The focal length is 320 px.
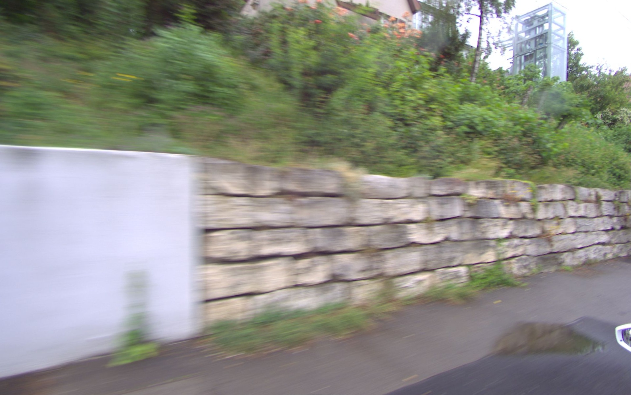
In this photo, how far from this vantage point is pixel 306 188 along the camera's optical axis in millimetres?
3884

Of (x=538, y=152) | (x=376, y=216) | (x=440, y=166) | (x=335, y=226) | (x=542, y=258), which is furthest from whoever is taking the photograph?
(x=538, y=152)

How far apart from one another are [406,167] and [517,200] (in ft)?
7.44

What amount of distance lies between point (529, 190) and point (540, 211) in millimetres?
555

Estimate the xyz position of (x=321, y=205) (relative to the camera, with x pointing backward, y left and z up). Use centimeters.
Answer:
(-389, -5, -7)

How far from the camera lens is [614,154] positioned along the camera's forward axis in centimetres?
1024

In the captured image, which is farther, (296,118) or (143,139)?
(296,118)

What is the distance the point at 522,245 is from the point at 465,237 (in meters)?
1.79

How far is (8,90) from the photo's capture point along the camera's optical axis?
3.39m

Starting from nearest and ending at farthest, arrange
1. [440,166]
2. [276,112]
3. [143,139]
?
[143,139]
[276,112]
[440,166]

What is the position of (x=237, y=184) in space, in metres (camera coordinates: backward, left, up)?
(-3.31, 0.83, 0.15)

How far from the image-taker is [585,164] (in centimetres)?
946

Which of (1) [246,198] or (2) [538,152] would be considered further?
(2) [538,152]

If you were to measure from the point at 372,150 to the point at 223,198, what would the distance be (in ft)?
9.66

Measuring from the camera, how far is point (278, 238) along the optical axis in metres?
3.51

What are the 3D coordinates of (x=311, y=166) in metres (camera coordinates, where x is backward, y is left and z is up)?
(-3.86, 0.07, 0.38)

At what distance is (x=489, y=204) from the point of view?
566cm

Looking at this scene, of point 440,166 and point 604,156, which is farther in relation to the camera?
point 604,156

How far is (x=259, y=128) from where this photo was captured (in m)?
4.53

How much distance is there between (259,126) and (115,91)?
1795 mm

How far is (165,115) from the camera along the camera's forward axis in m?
4.06

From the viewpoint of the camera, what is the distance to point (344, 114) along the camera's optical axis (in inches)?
204

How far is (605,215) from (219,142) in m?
9.47
